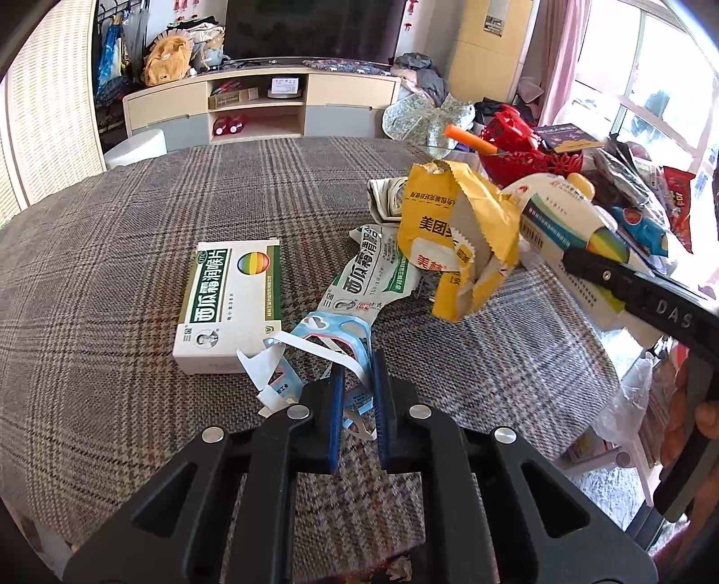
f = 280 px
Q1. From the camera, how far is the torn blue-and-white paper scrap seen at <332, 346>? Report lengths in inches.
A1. The torn blue-and-white paper scrap seen at <332, 346> has a depth from the camera of 4.2 inches.

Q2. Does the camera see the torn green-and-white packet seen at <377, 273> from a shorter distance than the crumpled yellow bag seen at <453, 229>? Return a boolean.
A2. false

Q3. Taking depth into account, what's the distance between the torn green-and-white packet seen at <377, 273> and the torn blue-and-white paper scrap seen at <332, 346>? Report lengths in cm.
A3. Measured in 3D, the distance from the torn green-and-white packet seen at <377, 273> to the torn blue-and-white paper scrap seen at <332, 346> is 8.9 centimeters.

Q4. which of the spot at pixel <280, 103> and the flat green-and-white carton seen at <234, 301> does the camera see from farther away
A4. Seen from the camera, of the spot at pixel <280, 103> and the flat green-and-white carton seen at <234, 301> the further one is the spot at pixel <280, 103>.

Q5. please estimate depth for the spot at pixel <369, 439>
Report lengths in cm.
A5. Along the camera's viewing axis, the spot at pixel <369, 439> is 13.1 centimeters out.

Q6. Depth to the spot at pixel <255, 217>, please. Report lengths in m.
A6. From where the picture was taken, the spot at pixel <255, 217> is about 0.253 meters away.

